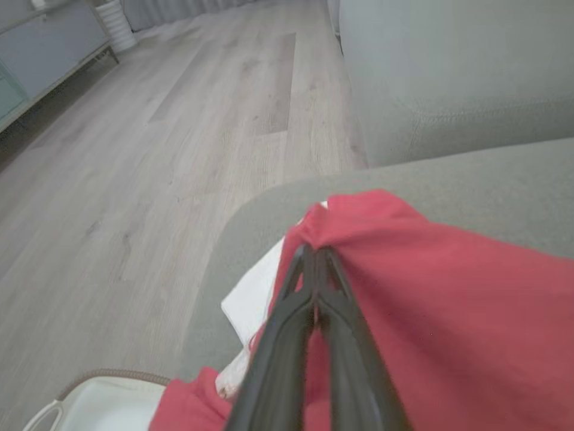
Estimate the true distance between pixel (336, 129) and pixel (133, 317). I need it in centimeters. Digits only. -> 87.2
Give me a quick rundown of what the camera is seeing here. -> A dark gripper is over bright red fabric with something white beside it on a grey upholstered surface, with a light wood-look floor and a cabinet in the background.
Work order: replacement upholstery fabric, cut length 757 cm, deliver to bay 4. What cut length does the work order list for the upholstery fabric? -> The work order lists a cut length of 757 cm.
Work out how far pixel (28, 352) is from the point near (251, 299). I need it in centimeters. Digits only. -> 84.7
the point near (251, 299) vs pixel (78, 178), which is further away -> pixel (78, 178)
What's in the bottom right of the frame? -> That's a piece of red fabric.
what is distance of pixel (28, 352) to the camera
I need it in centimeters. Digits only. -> 74.5
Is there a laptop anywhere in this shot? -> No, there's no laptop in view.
